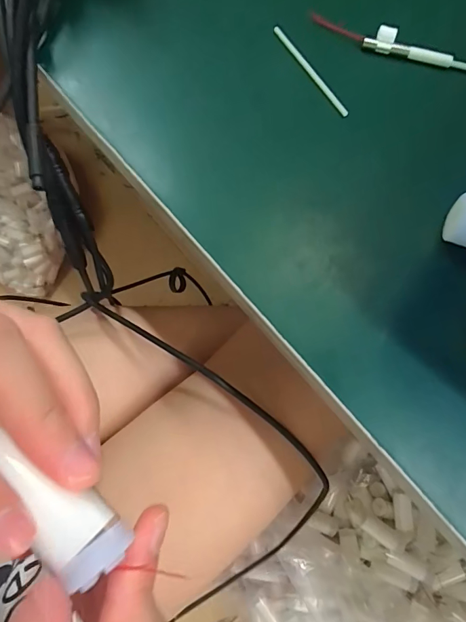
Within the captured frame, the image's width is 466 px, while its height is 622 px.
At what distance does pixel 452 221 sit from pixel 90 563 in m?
0.18

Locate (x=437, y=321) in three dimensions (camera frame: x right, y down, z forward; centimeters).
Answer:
(9.2, 0.5, 17.5)

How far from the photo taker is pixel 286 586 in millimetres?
481

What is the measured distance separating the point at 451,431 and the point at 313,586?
1.319 ft

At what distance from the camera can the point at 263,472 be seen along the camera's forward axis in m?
0.29

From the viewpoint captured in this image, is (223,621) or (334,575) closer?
(334,575)

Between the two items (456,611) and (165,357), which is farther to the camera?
(456,611)

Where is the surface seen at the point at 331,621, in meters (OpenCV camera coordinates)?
(0.114, 0.360, 0.456)

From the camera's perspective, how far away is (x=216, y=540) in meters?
0.29

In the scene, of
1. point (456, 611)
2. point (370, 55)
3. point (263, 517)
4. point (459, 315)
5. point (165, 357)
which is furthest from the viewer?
point (456, 611)

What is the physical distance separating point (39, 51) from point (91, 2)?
38mm

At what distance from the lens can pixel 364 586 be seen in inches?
17.59

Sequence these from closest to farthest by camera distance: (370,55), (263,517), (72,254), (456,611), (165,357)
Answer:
1. (370,55)
2. (72,254)
3. (263,517)
4. (165,357)
5. (456,611)

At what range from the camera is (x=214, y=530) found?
0.29 meters

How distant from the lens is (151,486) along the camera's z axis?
282mm

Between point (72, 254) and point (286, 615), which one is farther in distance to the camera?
point (286, 615)

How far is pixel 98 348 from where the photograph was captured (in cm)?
34.3

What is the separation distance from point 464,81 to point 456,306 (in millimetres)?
118

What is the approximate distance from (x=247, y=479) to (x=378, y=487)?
0.936 ft

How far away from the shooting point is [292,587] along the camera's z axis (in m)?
0.48

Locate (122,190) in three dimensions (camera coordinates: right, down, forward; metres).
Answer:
(-0.279, -0.304, 1.000)

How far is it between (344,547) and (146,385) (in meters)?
0.32

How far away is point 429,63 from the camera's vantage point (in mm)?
195
